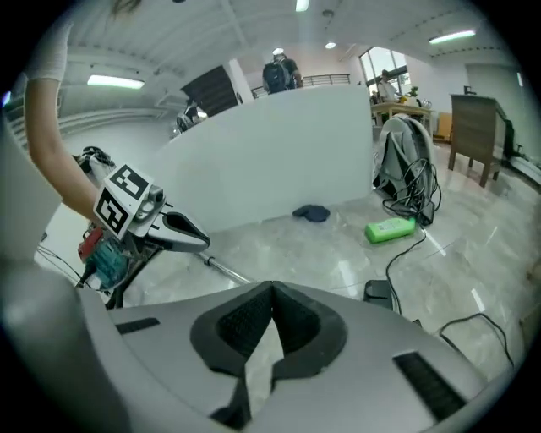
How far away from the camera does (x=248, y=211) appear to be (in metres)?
0.708

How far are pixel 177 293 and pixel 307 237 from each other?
0.623m

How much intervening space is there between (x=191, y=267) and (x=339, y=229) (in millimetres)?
717

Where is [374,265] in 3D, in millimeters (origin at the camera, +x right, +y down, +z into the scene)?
(329, 155, 327)

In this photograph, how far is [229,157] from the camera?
0.544m

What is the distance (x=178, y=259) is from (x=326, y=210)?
867mm

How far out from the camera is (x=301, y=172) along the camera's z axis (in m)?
0.583

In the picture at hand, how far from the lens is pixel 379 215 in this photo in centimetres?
49.1

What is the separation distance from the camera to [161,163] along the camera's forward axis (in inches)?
21.30

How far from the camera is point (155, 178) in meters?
0.584

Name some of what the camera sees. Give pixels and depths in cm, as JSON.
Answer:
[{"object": "wand", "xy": [224, 270], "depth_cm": 48.9}]

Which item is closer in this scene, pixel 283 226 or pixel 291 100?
pixel 291 100

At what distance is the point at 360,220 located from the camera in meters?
0.508

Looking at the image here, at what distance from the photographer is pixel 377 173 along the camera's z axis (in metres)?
0.617

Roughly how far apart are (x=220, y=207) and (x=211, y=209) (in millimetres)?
56

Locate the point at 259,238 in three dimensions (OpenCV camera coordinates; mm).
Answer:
(-56, 105, 609)

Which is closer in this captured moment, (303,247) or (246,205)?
(303,247)

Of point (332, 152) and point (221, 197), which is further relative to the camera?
point (221, 197)
